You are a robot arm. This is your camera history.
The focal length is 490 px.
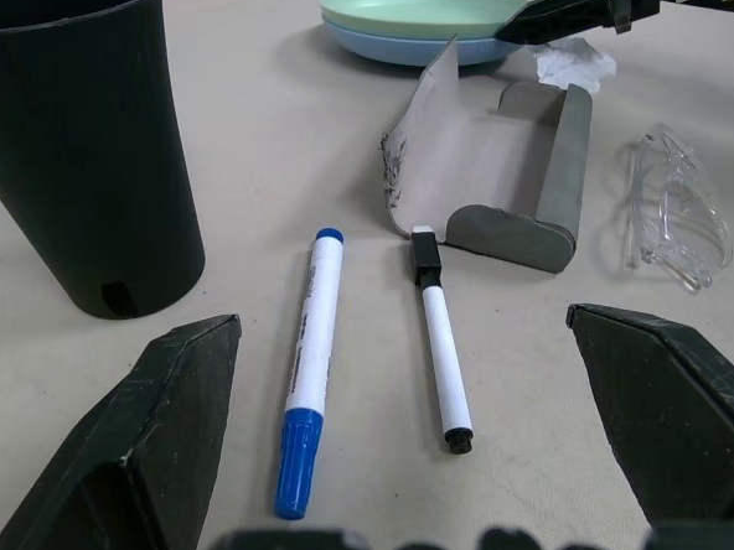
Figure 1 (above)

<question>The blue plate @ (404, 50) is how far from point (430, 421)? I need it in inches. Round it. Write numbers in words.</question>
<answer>eleven inches</answer>
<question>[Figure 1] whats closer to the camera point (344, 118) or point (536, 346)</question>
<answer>point (536, 346)</answer>
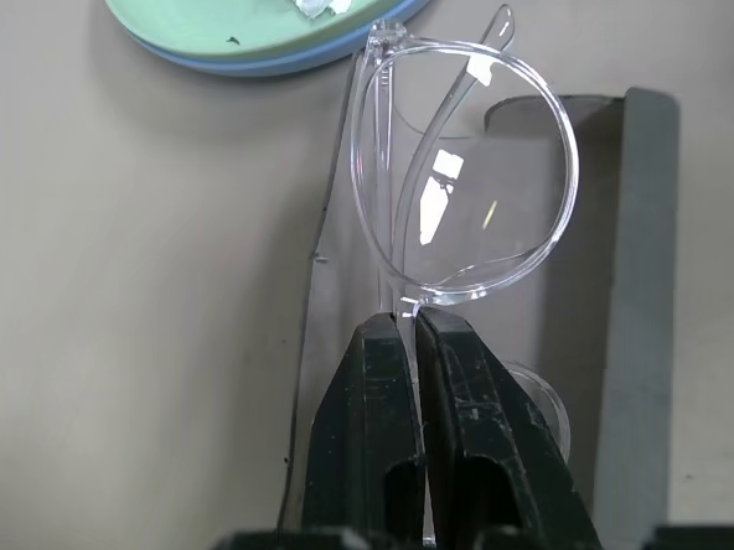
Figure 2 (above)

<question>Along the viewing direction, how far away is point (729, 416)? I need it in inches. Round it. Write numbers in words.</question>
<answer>five inches</answer>
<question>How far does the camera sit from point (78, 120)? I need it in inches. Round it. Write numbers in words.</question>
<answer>nine inches</answer>
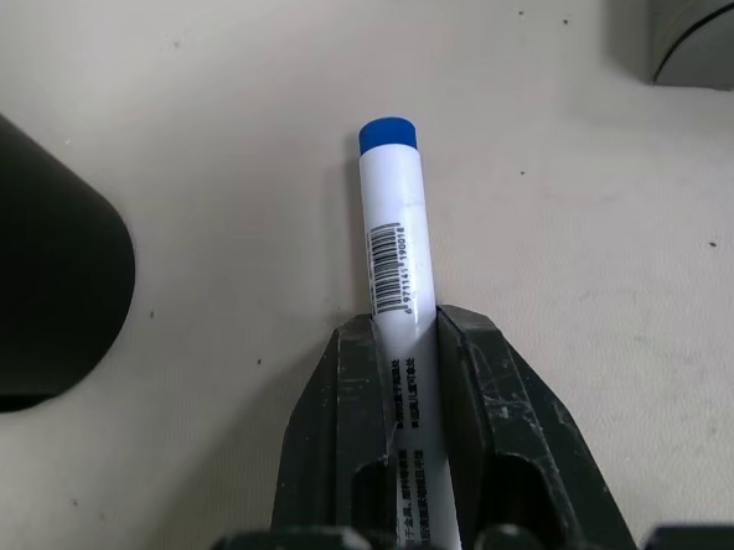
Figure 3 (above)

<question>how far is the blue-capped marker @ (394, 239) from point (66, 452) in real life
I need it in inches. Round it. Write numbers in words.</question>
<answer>three inches</answer>
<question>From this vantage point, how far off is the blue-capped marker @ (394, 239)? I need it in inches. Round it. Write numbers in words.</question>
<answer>four inches</answer>
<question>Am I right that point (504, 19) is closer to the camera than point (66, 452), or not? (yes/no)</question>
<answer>no</answer>
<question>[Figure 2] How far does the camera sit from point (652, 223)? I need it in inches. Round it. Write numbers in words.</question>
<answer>five inches</answer>
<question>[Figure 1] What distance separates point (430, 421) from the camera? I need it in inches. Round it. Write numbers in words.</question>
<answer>six inches</answer>
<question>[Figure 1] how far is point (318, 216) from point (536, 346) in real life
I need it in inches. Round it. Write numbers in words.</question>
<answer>four inches</answer>
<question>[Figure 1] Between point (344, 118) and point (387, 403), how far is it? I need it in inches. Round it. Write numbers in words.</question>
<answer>eight inches</answer>
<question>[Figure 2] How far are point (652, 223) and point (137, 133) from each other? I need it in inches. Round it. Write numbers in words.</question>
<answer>eight inches</answer>
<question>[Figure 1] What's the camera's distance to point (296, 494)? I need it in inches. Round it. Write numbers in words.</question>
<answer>five inches</answer>
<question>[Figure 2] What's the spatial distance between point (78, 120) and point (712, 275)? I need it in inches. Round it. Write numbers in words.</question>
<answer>ten inches</answer>
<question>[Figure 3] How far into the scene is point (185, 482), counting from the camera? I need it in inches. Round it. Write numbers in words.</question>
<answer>four inches</answer>
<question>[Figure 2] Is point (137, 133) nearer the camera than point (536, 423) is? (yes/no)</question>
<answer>no</answer>
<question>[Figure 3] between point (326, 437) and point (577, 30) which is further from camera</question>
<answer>point (577, 30)</answer>
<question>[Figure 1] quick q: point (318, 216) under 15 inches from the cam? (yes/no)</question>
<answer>yes</answer>
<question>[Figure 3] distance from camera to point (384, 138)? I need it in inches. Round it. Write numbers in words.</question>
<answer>four inches</answer>
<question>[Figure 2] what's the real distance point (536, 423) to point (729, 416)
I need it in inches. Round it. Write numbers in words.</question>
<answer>four inches</answer>
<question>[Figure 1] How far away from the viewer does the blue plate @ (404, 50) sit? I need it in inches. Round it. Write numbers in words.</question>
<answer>thirteen inches</answer>
